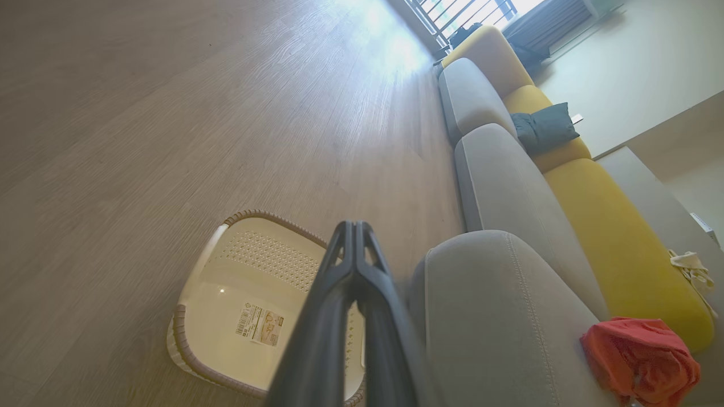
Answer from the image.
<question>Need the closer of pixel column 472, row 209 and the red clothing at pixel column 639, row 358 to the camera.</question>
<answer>Going with the red clothing at pixel column 639, row 358.</answer>
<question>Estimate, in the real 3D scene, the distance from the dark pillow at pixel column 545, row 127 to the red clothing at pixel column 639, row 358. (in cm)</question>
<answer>My estimate is 172.0 cm.</answer>
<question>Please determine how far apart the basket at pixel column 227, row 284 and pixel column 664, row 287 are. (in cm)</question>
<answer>The distance is about 155.8 cm.</answer>
